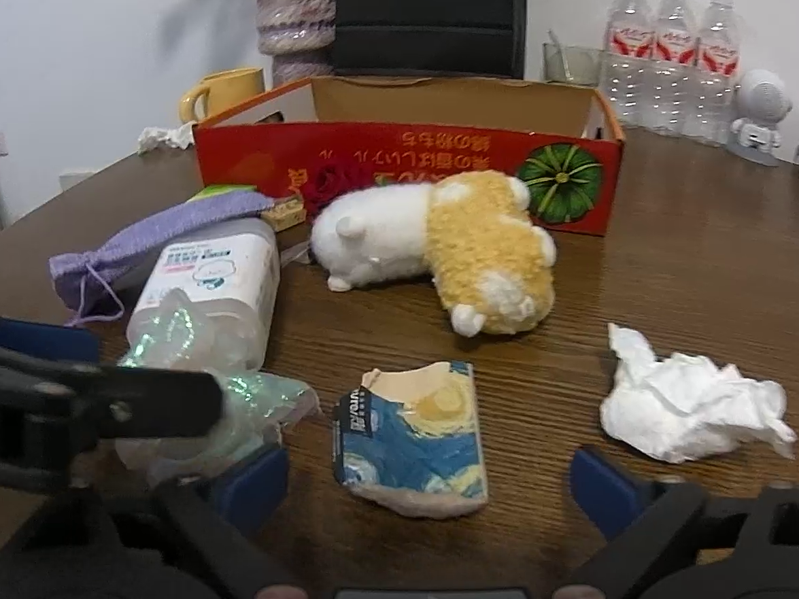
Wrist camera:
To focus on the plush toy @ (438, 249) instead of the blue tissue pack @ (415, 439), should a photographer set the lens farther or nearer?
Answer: farther
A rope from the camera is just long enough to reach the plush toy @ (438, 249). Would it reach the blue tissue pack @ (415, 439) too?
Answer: yes
